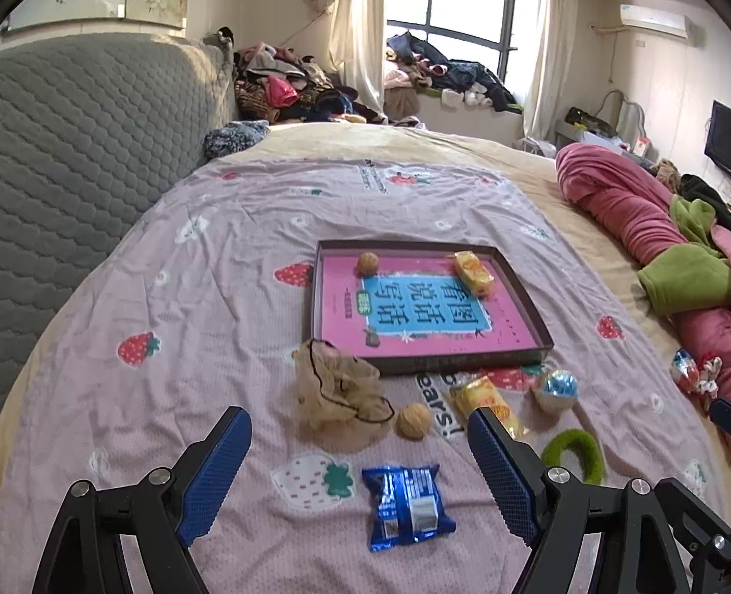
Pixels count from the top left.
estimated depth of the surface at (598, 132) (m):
2.12
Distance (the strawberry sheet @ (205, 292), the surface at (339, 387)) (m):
0.26
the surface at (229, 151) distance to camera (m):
1.04
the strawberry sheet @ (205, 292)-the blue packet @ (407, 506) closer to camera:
blue packet
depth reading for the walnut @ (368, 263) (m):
0.46
